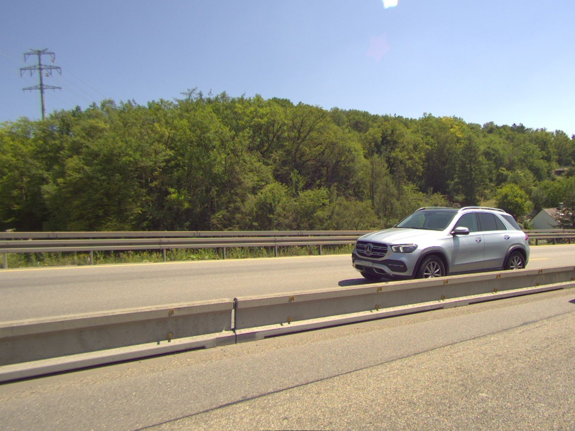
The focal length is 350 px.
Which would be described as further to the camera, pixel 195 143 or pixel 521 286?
pixel 195 143

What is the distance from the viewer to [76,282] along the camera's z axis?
24.3 ft

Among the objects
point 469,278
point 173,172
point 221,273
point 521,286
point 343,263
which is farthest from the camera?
point 173,172

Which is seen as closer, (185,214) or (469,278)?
(469,278)

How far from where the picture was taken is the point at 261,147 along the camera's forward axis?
6950 cm

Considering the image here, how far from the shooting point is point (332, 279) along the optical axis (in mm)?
8199

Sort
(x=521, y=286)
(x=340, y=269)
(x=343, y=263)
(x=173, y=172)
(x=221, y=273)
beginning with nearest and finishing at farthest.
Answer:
(x=521, y=286)
(x=221, y=273)
(x=340, y=269)
(x=343, y=263)
(x=173, y=172)

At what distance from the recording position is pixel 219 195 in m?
54.8

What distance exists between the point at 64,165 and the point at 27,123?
2774 cm

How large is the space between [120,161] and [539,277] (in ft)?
188

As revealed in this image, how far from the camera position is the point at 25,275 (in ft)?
26.7

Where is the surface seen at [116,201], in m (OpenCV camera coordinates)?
(-27.54, -2.14, 58.33)

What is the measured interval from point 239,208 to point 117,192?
19787 mm

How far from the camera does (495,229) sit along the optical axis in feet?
26.9

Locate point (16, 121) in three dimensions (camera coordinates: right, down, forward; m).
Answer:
(-54.28, -17.99, 73.09)

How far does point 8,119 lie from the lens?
7510cm

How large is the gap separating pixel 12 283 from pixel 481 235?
33.0ft

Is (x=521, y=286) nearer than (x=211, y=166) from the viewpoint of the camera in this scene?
Yes

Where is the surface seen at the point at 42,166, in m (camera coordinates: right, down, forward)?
(-45.37, -8.75, 67.47)

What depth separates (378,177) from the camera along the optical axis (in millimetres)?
68668

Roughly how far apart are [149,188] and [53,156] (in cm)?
2522

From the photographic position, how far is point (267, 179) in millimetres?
61502

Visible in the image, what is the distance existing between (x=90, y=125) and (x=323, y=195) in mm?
40189
